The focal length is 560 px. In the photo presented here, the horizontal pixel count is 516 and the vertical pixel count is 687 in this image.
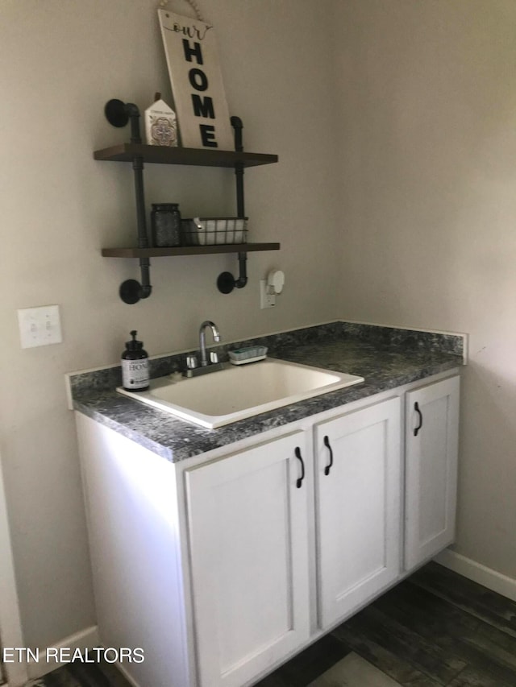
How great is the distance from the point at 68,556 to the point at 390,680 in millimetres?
1081

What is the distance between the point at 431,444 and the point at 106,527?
114cm

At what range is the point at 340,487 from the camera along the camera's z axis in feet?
5.55

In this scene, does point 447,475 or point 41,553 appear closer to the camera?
point 41,553

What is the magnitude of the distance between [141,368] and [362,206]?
1.19 metres

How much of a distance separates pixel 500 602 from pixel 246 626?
1.09 m

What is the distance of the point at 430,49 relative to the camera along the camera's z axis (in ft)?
6.50

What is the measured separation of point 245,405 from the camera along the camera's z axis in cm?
201

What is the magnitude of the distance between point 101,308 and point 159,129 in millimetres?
578

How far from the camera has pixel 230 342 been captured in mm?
2105

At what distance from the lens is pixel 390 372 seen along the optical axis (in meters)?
1.87

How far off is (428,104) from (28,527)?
6.46 feet

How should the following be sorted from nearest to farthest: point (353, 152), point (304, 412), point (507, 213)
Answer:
point (304, 412) < point (507, 213) < point (353, 152)

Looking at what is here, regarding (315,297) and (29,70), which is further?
(315,297)

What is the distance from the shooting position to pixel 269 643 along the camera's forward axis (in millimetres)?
1566

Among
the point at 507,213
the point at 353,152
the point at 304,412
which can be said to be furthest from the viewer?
the point at 353,152

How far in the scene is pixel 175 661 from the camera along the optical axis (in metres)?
1.45

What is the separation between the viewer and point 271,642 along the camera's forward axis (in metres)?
1.57

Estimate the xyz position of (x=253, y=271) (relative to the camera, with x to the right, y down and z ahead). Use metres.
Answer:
(-0.02, -0.28, 2.16)

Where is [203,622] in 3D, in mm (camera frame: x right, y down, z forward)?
(-135, 695, 1388)

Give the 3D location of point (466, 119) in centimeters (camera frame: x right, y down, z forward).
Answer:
(72, -77, 193)

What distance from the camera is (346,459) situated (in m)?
1.70

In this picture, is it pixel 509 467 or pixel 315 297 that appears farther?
pixel 315 297
